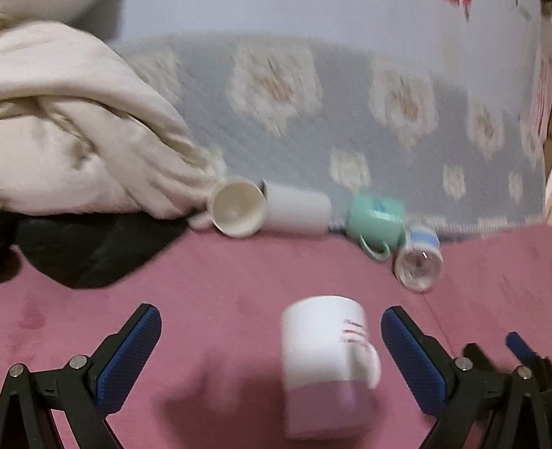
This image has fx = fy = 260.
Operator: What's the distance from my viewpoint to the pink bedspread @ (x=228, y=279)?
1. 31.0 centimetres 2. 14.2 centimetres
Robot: 1
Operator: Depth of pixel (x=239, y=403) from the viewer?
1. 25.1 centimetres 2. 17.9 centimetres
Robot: 2
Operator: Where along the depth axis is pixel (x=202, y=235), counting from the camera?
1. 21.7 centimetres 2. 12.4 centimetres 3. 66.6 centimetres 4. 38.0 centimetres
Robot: 4
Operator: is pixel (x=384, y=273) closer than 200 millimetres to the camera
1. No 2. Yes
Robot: 1
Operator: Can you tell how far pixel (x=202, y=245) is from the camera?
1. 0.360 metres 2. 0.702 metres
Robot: 1
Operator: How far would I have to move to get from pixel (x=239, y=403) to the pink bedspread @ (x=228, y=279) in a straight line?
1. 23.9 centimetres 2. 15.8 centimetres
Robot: 2
